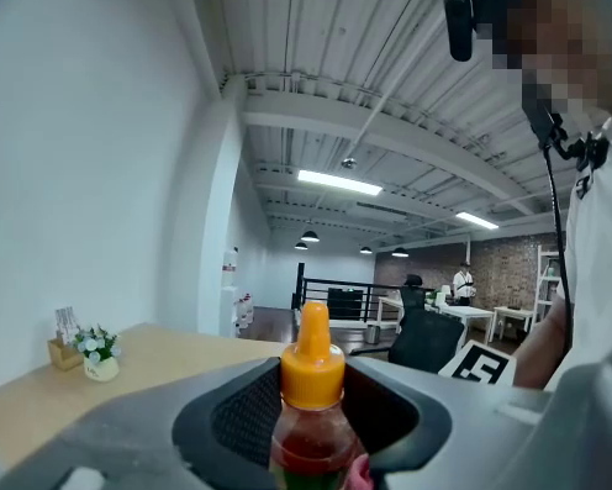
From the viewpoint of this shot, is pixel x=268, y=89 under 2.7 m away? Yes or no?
Yes
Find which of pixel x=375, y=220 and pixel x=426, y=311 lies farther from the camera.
Pixel x=375, y=220
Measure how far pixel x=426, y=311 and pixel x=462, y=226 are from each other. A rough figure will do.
~4.4 m
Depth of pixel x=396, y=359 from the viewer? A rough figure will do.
~1.1 m
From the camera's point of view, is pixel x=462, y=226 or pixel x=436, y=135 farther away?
Pixel x=462, y=226
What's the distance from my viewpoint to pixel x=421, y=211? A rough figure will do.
~3.8 m
